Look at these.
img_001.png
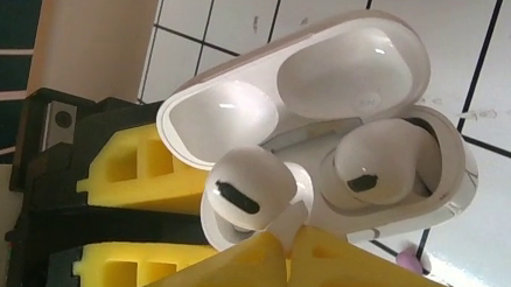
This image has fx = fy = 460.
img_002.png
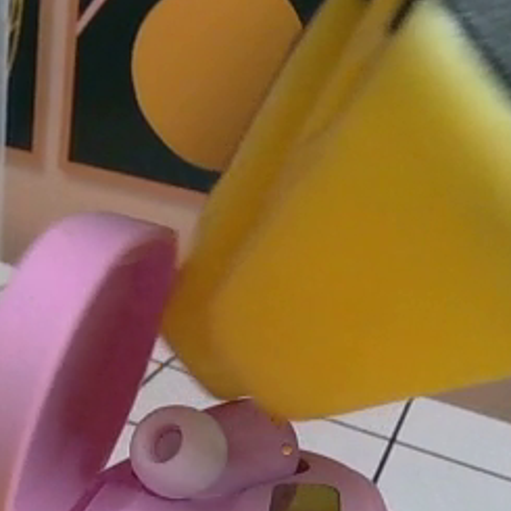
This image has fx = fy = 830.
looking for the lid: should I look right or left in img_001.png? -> Right.
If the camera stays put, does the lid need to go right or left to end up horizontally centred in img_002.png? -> Right.
